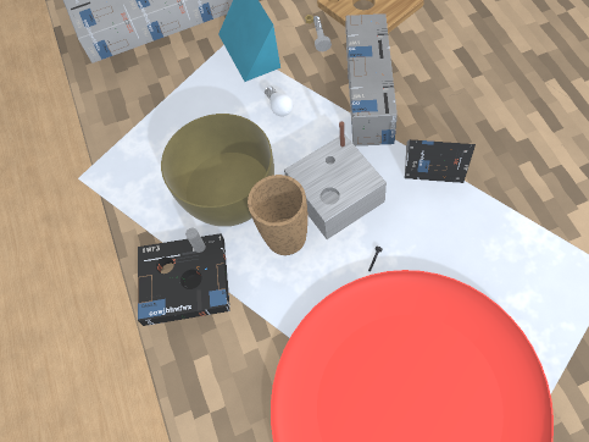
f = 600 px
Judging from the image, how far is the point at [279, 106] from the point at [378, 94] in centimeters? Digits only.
11.2
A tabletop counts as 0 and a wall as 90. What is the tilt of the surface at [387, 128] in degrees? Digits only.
90
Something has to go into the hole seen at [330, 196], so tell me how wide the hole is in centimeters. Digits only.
1.9
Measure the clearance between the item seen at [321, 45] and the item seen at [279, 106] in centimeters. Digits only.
7.8
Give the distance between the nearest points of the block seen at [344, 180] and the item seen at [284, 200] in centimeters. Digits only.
0.7
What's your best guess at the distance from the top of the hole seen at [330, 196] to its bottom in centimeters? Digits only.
0.8
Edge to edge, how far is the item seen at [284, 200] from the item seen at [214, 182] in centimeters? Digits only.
0.5
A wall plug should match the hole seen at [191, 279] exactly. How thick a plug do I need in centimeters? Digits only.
2.0
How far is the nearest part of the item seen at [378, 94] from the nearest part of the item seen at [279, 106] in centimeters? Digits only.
6.4
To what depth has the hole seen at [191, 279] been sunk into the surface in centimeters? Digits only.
1.3
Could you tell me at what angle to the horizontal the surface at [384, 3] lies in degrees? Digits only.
0
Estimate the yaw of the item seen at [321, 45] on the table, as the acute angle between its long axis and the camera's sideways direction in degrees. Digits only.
80
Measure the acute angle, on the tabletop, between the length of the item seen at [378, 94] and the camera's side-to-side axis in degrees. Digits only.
89
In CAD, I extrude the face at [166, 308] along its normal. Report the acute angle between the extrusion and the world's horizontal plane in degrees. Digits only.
89
